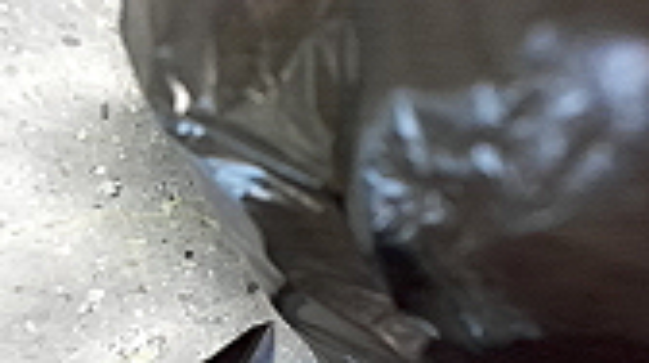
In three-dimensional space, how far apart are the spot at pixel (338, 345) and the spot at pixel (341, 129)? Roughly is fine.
Close to 8 cm.

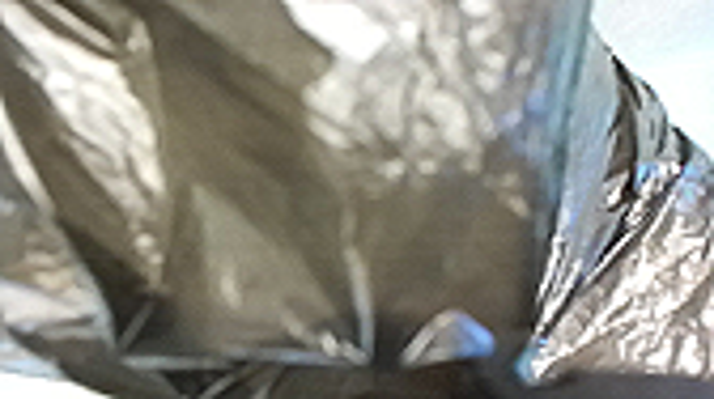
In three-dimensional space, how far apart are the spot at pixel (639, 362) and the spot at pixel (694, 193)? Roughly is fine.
Close to 7 cm.

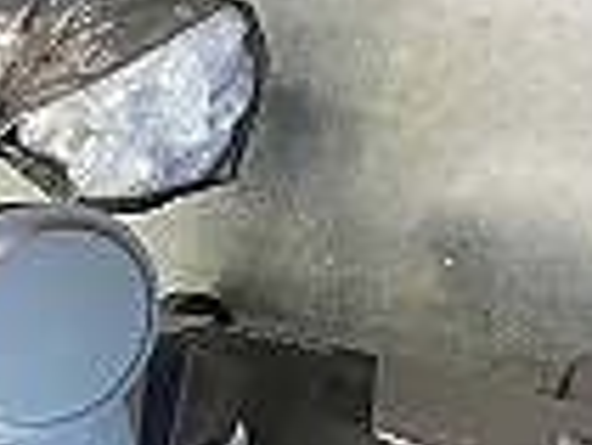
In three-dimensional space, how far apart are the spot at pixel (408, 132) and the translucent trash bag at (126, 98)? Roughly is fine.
Close to 32 cm.

